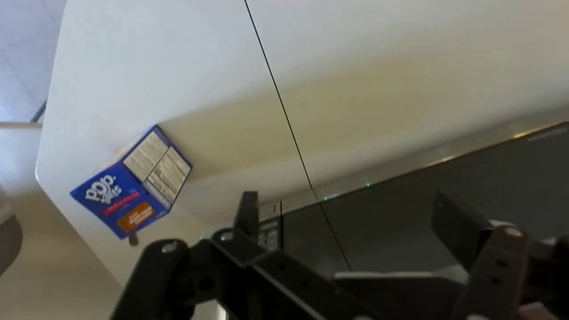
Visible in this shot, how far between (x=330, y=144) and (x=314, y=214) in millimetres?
123

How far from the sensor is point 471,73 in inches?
19.90

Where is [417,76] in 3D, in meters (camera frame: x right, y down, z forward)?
(0.202, -0.132, 0.506)

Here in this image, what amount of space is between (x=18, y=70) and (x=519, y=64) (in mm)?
1890

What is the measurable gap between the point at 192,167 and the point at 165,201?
0.384ft

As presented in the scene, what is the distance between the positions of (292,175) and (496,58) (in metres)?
0.369

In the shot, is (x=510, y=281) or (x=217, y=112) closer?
(x=510, y=281)

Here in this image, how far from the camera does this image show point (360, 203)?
1.651 feet

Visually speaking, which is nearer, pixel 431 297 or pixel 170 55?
pixel 431 297

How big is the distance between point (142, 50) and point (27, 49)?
1.393 m

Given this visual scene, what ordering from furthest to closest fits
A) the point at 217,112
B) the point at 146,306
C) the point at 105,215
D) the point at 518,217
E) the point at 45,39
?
the point at 45,39 → the point at 217,112 → the point at 105,215 → the point at 518,217 → the point at 146,306

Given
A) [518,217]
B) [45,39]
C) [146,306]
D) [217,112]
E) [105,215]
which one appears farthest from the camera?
[45,39]

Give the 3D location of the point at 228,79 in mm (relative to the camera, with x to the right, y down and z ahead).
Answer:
(-89, -127, 500)

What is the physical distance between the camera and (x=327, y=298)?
0.078m

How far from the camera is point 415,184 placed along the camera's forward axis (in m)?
0.493

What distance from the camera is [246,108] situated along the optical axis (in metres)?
0.523

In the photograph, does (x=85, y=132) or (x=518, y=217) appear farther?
(x=85, y=132)

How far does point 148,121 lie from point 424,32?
44.7 cm

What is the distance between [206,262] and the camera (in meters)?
0.111

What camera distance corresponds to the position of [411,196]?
473mm

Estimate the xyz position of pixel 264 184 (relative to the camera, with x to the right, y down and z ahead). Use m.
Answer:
(-0.040, 0.041, 0.593)

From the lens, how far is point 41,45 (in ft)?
4.734

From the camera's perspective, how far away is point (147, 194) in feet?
1.444
